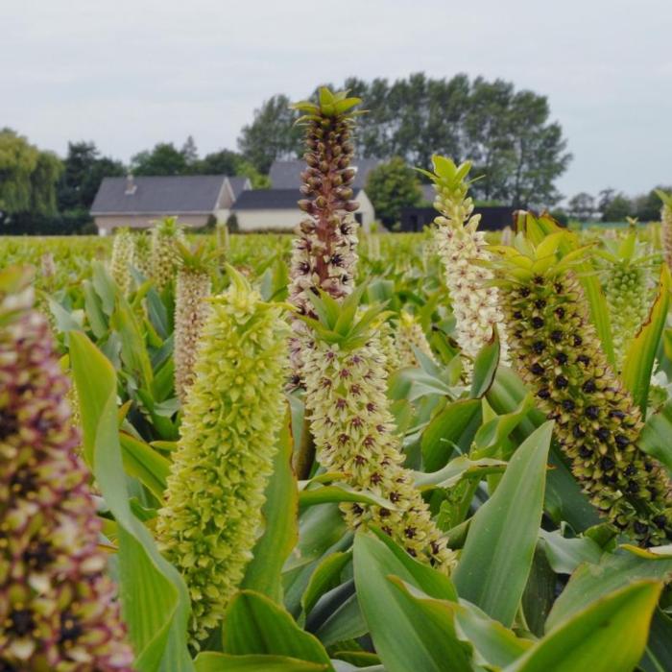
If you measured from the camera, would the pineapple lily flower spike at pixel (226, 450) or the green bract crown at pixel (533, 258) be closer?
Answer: pineapple lily flower spike
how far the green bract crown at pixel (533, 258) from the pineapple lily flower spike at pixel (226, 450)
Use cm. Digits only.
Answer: 32.4
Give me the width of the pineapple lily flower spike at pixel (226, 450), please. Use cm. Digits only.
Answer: 6.5
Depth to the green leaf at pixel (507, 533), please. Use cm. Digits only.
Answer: 99.8
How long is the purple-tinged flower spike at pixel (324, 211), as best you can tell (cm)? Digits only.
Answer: 26.3
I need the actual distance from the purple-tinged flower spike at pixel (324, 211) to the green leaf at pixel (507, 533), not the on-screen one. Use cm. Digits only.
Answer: 35.1
